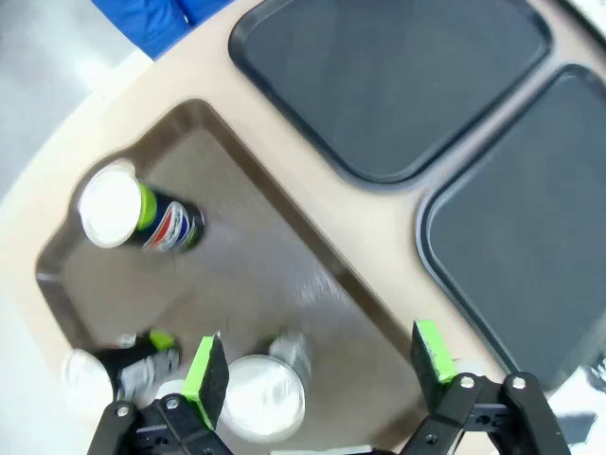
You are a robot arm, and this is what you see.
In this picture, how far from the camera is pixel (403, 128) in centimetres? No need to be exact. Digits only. 30
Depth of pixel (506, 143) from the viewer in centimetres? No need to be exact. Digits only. 30
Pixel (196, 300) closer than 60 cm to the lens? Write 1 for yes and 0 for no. 1
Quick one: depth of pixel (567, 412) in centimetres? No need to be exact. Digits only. 28
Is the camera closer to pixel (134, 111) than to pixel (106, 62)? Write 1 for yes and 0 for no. 1
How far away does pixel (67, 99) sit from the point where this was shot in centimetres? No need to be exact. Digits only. 96
